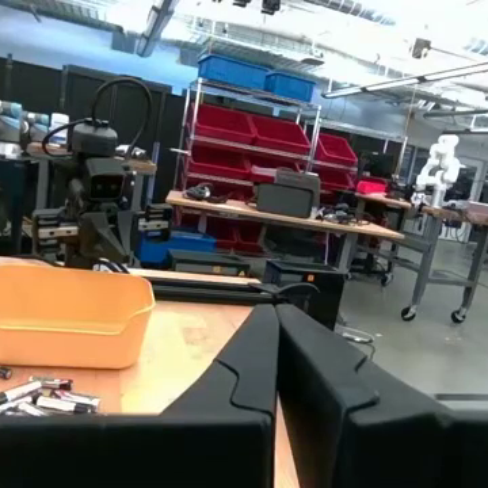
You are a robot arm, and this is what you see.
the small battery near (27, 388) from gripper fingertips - 40cm
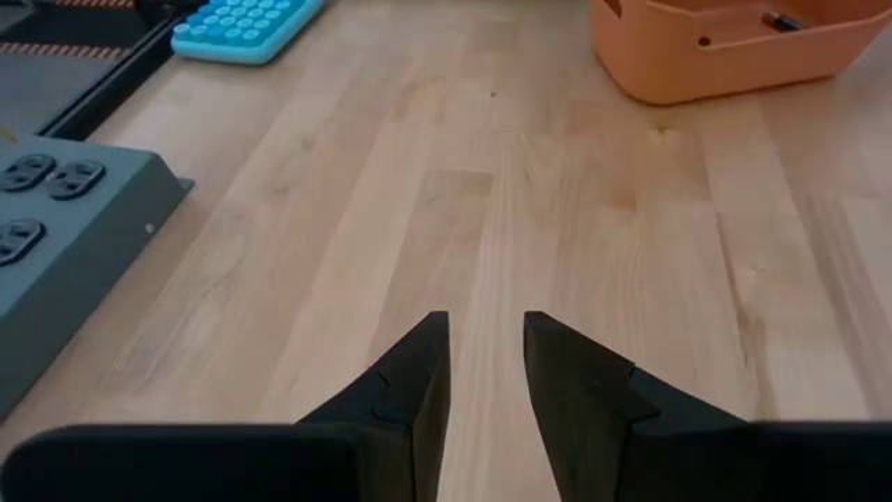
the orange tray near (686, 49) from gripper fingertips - 28cm
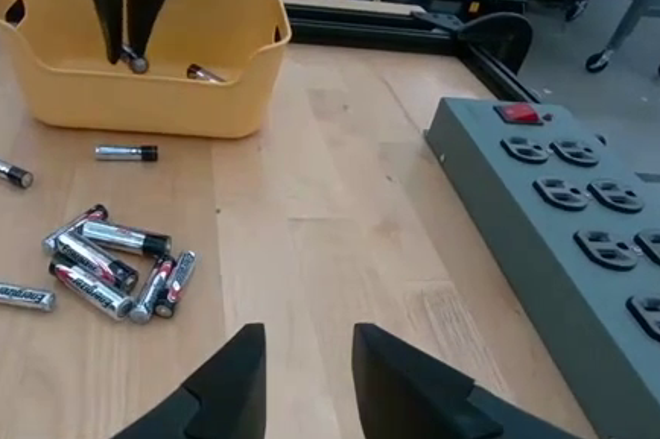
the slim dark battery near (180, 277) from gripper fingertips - 16cm
